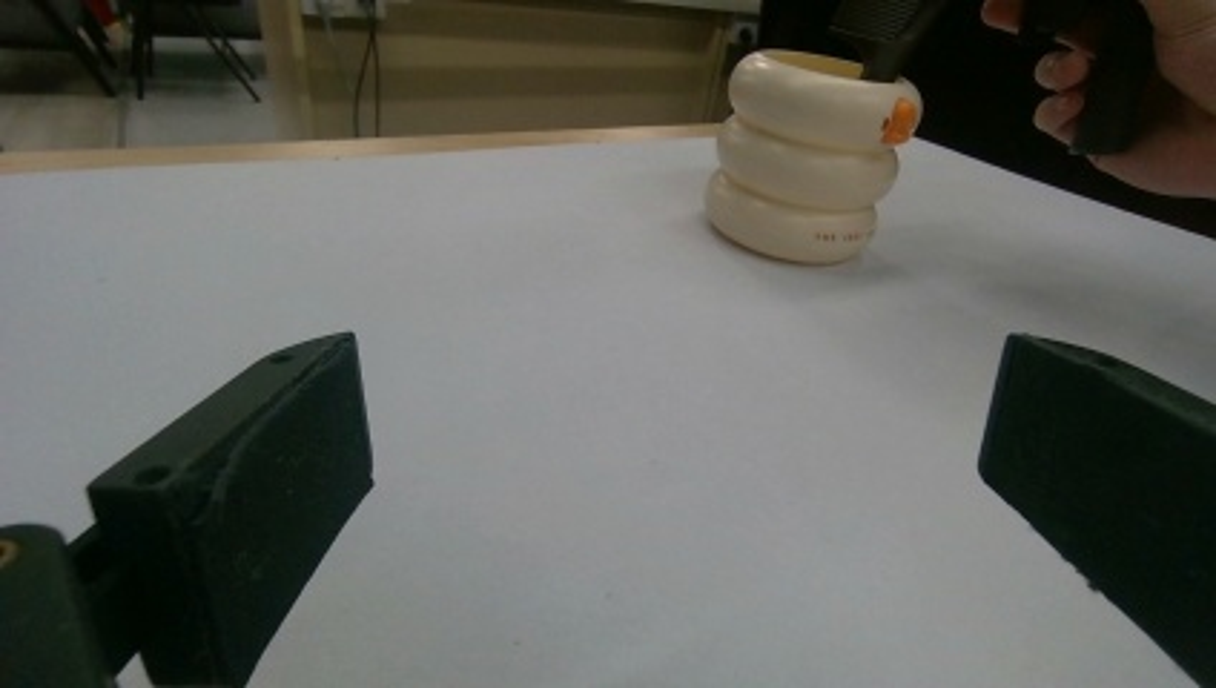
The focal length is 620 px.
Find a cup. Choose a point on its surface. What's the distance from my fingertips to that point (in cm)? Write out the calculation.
Where the fingertips would meet: at (665, 379), depth ~ 11.2 cm
Cup: at (821, 121), depth ~ 30.6 cm
Forward = object depth - fingertip depth = 30.6 - 11.2 = 19.4 cm
Right of the fingertips ~ 9.6 cm
Down from the fingertips ~ -11.6 cm
Total distance = sqrt(forward**2 + right**2 + down**2) = sqrt(19.4**2 + 9.6**2 + (-11.6)**2) = 24.6 cm
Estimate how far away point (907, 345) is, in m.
0.29
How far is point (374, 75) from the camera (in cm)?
141.6
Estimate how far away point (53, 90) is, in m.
2.55
